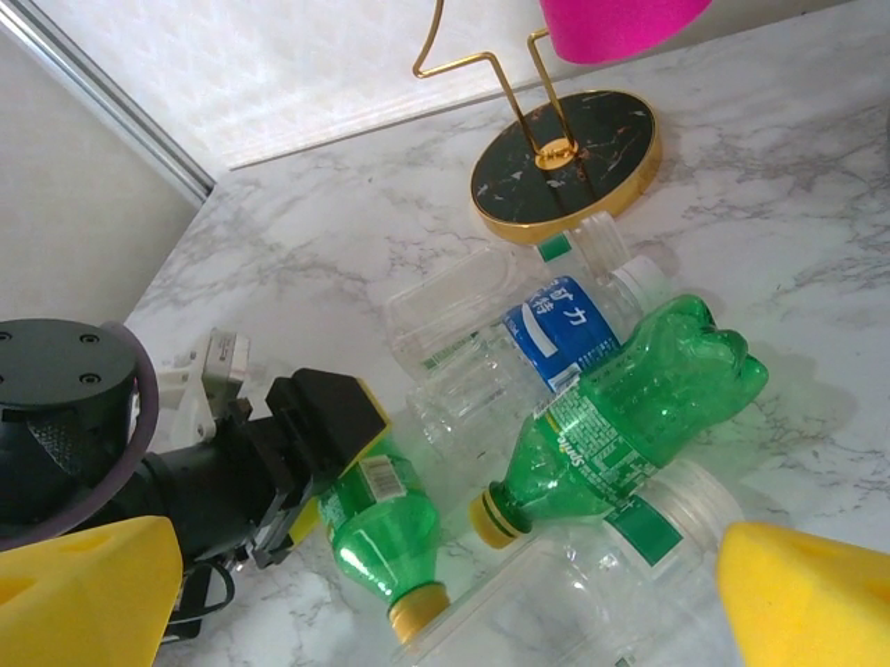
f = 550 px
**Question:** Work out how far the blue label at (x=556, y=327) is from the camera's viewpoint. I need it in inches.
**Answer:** About 11in.

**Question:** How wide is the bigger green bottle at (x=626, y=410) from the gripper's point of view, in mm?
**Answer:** About 54mm.

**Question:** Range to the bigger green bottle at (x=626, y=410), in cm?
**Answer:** About 25cm.

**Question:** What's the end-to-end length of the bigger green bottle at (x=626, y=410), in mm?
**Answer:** About 160mm.

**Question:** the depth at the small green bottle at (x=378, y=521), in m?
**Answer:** About 0.28m.

